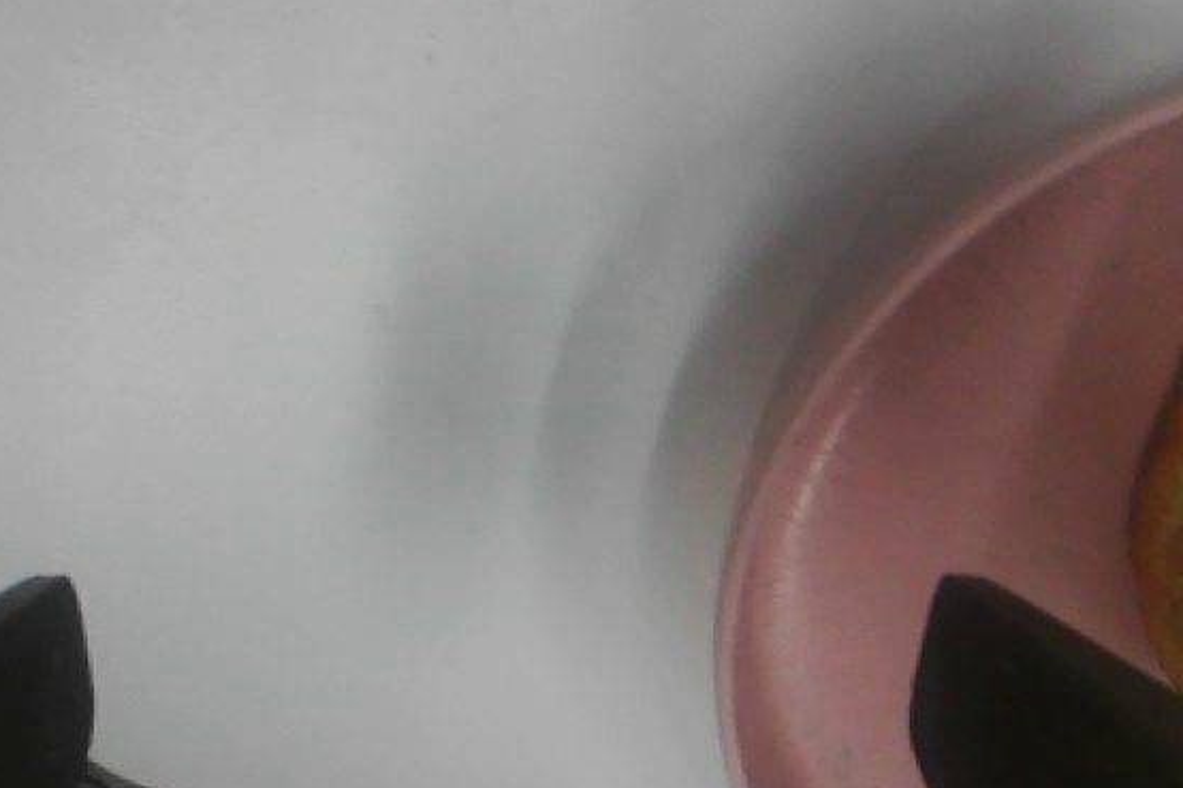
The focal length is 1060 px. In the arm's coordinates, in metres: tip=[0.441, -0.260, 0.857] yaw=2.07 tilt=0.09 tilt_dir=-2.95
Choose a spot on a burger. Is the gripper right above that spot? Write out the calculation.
Burger: at (1169, 547)
Spot straight below the gripper: (477, 395)
Error right in the image: about 0.137 m
Error up in the image: about -0.027 m
Image right, in the arm's axes = (cos(yaw), sin(yaw)) = (cos(2.07), sin(2.07)) = (-0.479, 0.878)
Image up, in the arm's axes = (-sin(yaw), cos(yaw)) = (-0.878, -0.479)
Move = error right * image right + error up * image up = 0.137 * (-0.479, 0.878) + (-0.027) * (-0.878, -0.479) = (-0.042, 0.133) m
New position = tip + move = (0.441, -0.260) + (-0.042, 0.133) = (0.399, -0.127) m
Length of the move = sqrt((-0.042)^2 + 0.133^2) = 0.139 m
Lined up (within 0.02 m)? 0.139 >= 0.02, so no
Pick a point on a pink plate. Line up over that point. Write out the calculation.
Pink plate: at (863, 569)
Spot straight below the gripper: (477, 395)
Error right in the image: about 0.080 m
Error up in the image: about -0.036 m
Image right, in the arm's axes = (cos(yaw), sin(yaw)) = (cos(2.07), sin(2.07)) = (-0.479, 0.878)
Image up, in the arm's axes = (-sin(yaw), cos(yaw)) = (-0.878, -0.479)
Move = error right * image right + error up * image up = 0.080 * (-0.479, 0.878) + (-0.036) * (-0.878, -0.479) = (-0.007, 0.087) m
New position = tip + move = (0.441, -0.260) + (-0.007, 0.087) = (0.434, -0.173) m
Length of the move = sqrt((-0.007)^2 + 0.087^2) = 0.087 m
Lined up to begin with (within 0.02 m)? 0.087 >= 0.02, so no
